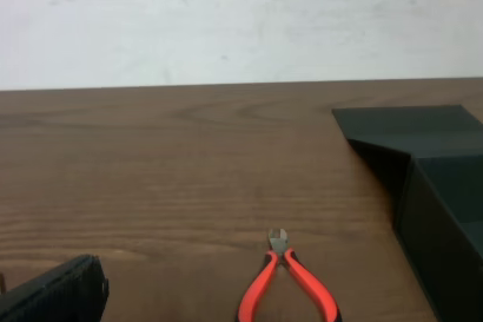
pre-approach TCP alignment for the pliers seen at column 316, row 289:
right: 1.8 cm, then down: 14.9 cm
